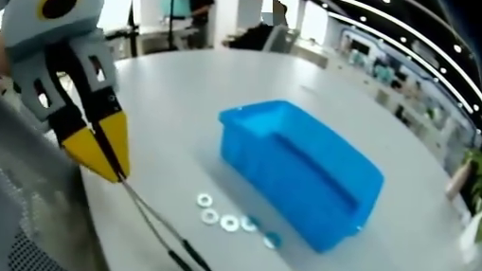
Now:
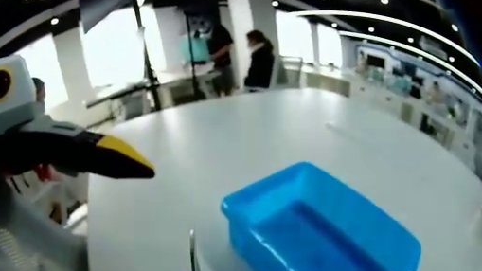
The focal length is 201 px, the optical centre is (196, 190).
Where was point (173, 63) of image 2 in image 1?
[150, 16]
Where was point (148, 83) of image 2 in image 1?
[129, 31]
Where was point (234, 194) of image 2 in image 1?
[228, 111]
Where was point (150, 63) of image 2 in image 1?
[133, 12]
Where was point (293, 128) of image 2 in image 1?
[269, 82]
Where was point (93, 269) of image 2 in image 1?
[88, 182]
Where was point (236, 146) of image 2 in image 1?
[218, 88]
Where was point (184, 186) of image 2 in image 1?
[172, 113]
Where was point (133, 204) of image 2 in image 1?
hidden
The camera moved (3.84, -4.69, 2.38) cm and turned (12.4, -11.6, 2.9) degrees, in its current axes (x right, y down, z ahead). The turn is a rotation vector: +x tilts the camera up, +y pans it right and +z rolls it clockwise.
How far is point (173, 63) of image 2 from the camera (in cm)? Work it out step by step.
Match in image 1: (150, 16)
Lens distortion: too large to triangulate
Depth by eye ≈ 342.5 cm
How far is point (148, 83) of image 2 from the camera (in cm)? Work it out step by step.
Match in image 1: (129, 31)
Lens distortion: too large to triangulate
Depth by eye ≈ 71.9 cm
